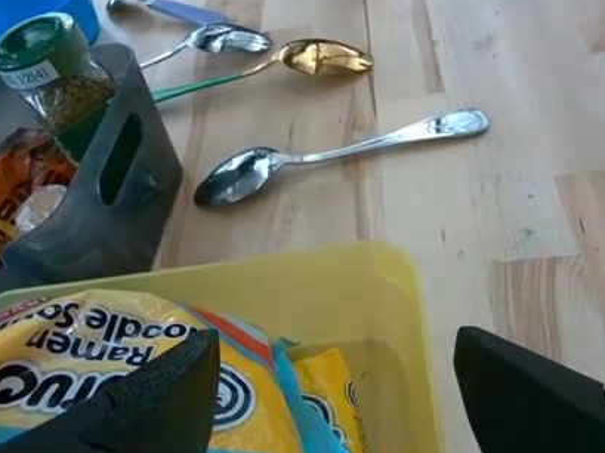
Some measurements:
Question: To focus on the ramen noodle packet at pixel column 22, row 361 instead of the green-lidded jar, should a photographer set the lens farther or nearer?
(A) nearer (B) farther
Answer: (A) nearer

Question: A robot reported the gold spoon at pixel column 312, row 56 as the less distant object compared with the green-lidded jar. Was that report accurate?
(A) yes (B) no
Answer: (B) no

Question: If this photo were turned upside down, which would then appear higher in it: the green-lidded jar or the silver spoon at pixel column 243, row 172?
(A) the green-lidded jar (B) the silver spoon
Answer: (B) the silver spoon

Question: In a mirror-image copy of this photo, is the green-lidded jar to the right or left of the gold spoon at pixel column 312, row 56?
(A) left (B) right
Answer: (B) right

Question: If this photo were flipped top-to-bottom, would the green-lidded jar appear to the left or right of the gold spoon at pixel column 312, row 56?
(A) right (B) left
Answer: (B) left

Question: If a cursor moved straight across the picture from right to left, would it pass the ramen noodle packet at pixel column 22, row 361 before the silver spoon at pixel column 243, row 172?
(A) yes (B) no
Answer: (B) no

